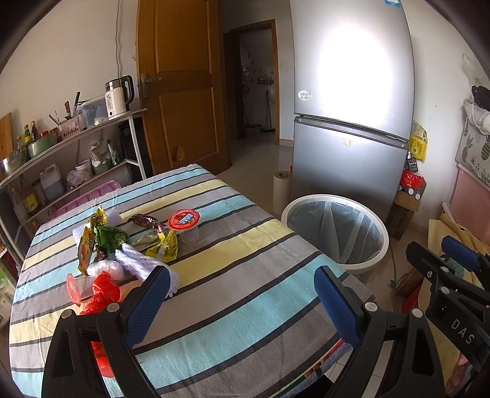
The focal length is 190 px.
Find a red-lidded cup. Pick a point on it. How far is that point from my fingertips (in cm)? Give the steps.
Where the fingertips would meet: pixel (242, 263), depth ≈ 13.1 cm
Red-lidded cup: pixel (184, 220), depth ≈ 25.6 cm
Ahead = object depth - fingertip depth = 25.6 - 13.1 = 12.5 cm
Right of the fingertips ≈ -8.2 cm
Down from the fingertips ≈ -2.6 cm
Total distance = √(ahead² + right² + down²) = √(12.5² + (-8.2)² + (-2.6)²) = 15.2 cm
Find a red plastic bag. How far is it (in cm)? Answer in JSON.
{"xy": [106, 290], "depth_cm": 15.8}
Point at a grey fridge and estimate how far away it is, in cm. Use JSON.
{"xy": [354, 84], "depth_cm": 45.8}
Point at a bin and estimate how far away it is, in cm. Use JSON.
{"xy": [341, 227], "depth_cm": 45.9}
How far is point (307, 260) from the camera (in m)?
0.236
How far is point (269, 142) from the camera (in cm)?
273.0
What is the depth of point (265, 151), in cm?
231.6
